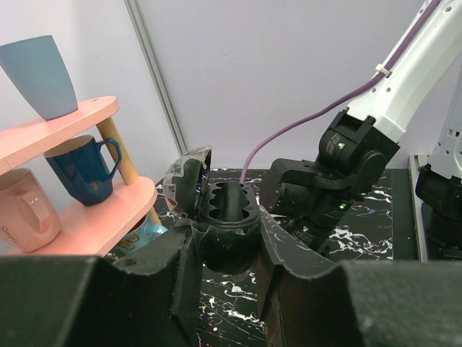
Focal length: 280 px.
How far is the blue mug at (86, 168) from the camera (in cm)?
46.1
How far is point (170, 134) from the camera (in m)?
1.022
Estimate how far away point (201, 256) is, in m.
0.106
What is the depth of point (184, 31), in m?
0.818
